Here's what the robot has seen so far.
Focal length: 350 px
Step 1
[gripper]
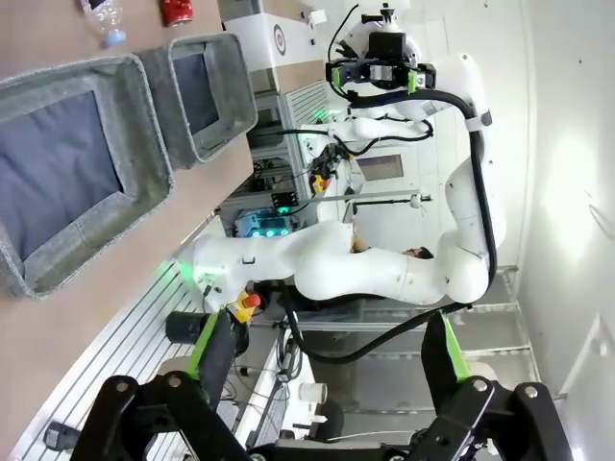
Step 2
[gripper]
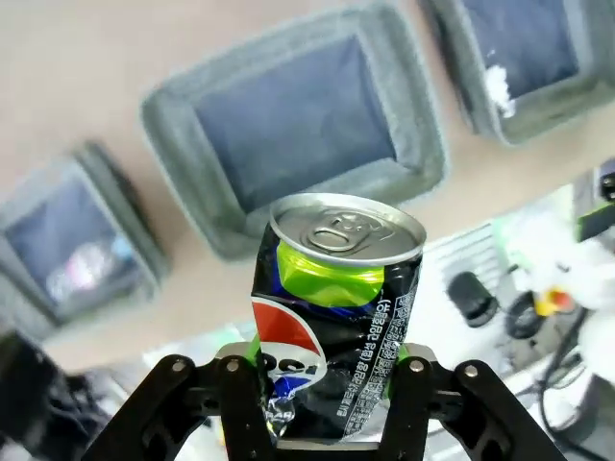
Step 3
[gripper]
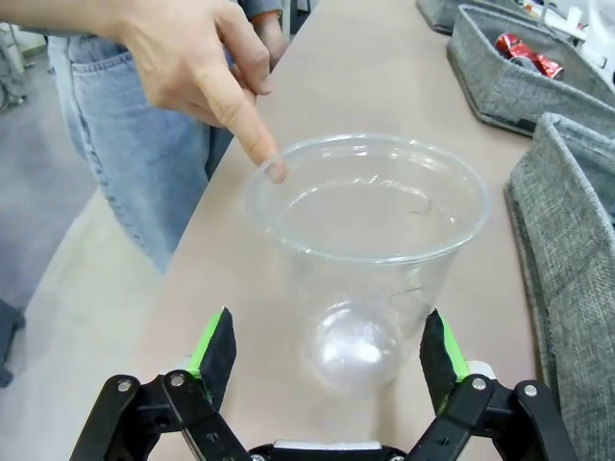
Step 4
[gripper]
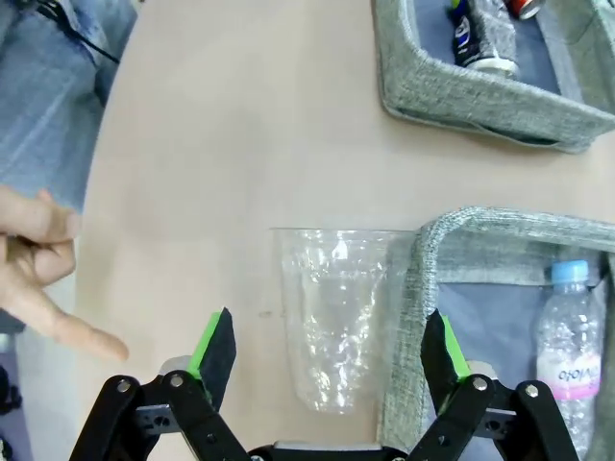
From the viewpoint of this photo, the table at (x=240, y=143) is 26.5 centimetres away.
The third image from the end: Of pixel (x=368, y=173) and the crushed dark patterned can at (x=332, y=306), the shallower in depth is the crushed dark patterned can at (x=332, y=306).
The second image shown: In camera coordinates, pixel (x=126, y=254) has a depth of 43.1 centimetres.
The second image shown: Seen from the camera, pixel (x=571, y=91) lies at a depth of 39.3 centimetres.
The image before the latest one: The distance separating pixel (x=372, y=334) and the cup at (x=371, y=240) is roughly 7.1 centimetres.
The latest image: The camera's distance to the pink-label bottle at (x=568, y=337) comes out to 19.8 centimetres.
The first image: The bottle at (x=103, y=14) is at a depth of 36.4 centimetres.
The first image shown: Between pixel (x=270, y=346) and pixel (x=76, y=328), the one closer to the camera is pixel (x=76, y=328).
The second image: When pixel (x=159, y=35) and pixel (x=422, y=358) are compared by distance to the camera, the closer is pixel (x=422, y=358).
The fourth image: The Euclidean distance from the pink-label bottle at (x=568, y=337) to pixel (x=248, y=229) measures 25.5 centimetres.
